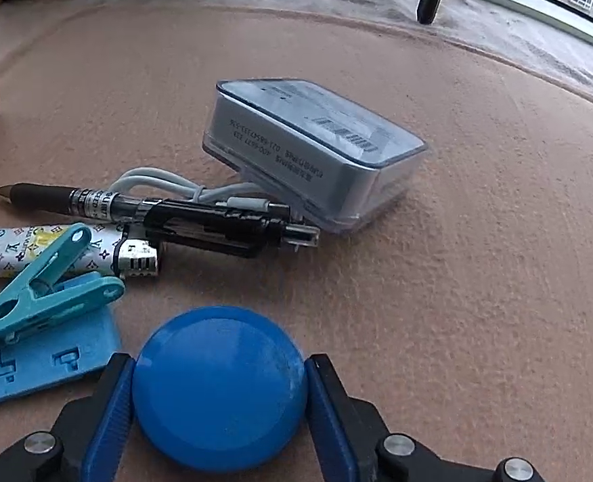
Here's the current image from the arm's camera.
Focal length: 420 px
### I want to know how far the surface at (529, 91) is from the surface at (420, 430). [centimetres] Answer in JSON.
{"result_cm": 26.0}

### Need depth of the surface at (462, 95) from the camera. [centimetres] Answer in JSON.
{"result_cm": 24.4}

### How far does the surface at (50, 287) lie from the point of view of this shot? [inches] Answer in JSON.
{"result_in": 4.9}

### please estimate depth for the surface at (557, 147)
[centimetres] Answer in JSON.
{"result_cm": 22.6}

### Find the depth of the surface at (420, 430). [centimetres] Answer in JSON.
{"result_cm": 12.2}

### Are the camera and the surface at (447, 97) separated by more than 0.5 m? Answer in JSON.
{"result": false}

